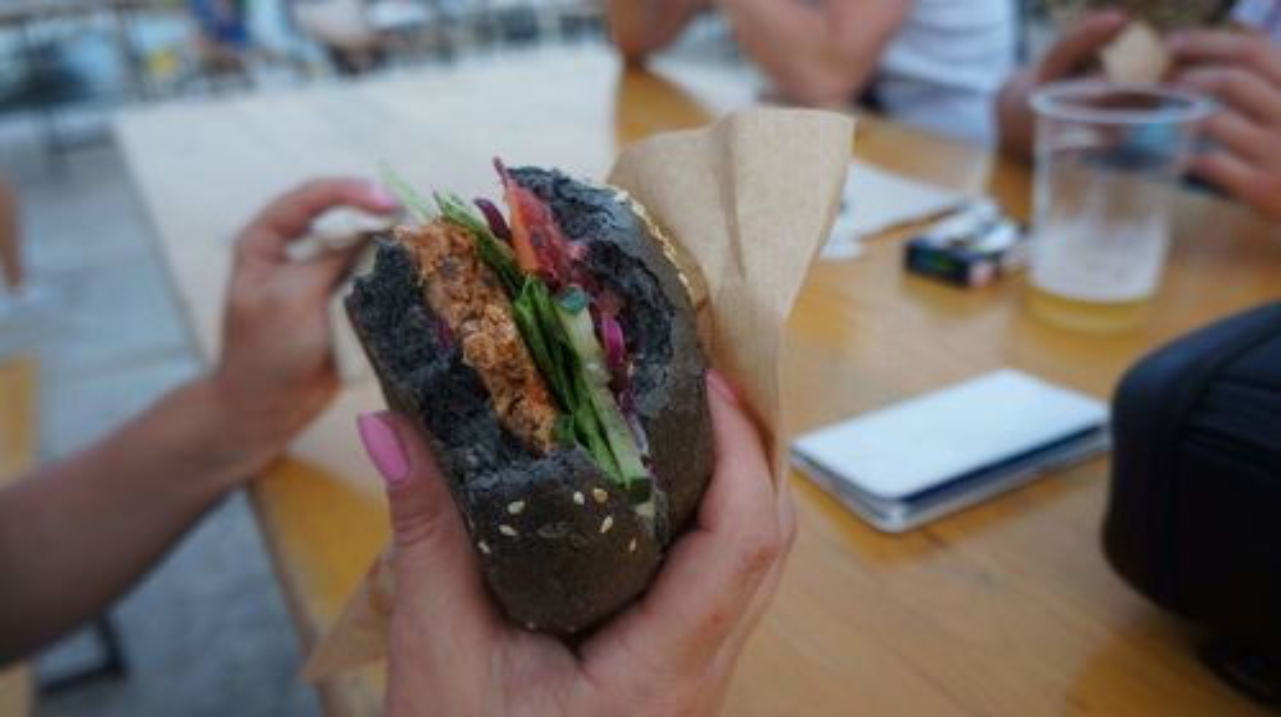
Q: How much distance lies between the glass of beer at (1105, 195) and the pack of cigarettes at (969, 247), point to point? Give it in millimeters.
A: 71
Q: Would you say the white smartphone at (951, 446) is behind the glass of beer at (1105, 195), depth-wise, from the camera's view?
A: No.
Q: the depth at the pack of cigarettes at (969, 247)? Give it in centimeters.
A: 83.3
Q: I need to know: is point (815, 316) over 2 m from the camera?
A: No.
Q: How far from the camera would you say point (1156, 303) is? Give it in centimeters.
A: 78.8
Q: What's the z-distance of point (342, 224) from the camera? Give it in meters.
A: 0.734
